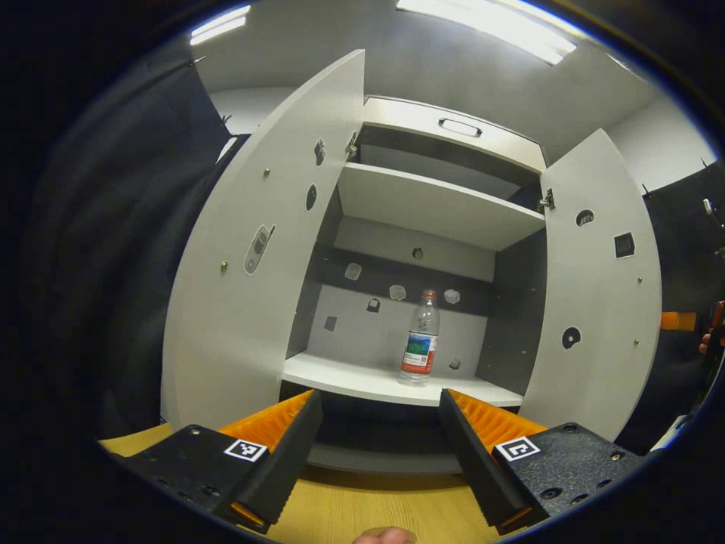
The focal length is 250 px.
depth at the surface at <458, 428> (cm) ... 9.2
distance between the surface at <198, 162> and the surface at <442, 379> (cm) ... 123.0
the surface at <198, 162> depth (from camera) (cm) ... 73.7
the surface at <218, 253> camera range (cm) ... 16.2
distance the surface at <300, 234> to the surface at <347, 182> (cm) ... 23.9
